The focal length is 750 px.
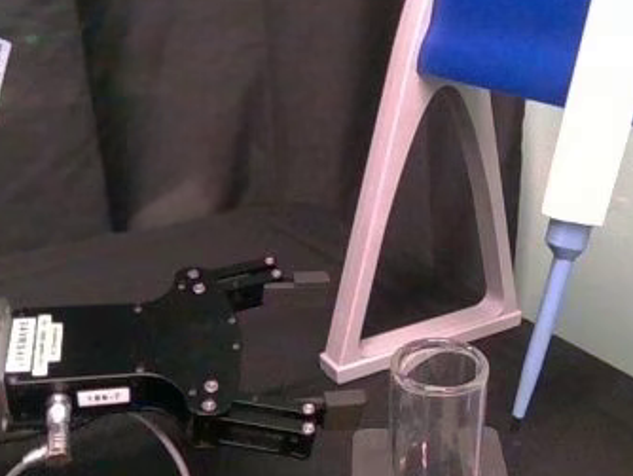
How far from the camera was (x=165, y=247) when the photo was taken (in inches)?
29.21

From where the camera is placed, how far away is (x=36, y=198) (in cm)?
72.7

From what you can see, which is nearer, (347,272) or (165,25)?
(347,272)

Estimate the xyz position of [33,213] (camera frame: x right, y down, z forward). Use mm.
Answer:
(-270, -24, 732)

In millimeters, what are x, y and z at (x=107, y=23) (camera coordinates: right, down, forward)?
(-195, -201, 707)

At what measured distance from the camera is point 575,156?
313 mm

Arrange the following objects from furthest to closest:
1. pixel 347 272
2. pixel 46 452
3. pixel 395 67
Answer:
pixel 347 272, pixel 395 67, pixel 46 452

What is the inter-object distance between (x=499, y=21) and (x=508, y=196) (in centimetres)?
53.5

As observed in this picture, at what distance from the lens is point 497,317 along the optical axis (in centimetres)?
57.8

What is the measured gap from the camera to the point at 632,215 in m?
0.829

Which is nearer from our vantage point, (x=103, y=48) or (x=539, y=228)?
(x=103, y=48)

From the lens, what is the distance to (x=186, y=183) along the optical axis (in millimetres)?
807

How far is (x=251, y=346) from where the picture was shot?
1.845 ft

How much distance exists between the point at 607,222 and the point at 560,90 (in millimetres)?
552

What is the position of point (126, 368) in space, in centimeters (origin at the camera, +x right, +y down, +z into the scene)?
(-8.0, 5.5, 32.2)

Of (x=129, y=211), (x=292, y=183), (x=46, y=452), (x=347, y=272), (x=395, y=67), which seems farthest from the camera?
(x=292, y=183)

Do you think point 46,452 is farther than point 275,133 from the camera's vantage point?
No

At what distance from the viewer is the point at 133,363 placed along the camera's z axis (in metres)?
0.325

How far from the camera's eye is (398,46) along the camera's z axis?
18.23 inches

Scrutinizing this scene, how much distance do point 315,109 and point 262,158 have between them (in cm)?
8.1

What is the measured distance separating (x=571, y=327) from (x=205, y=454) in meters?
0.646

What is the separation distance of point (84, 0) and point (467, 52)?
415 millimetres

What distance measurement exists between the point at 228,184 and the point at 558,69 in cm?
51.5
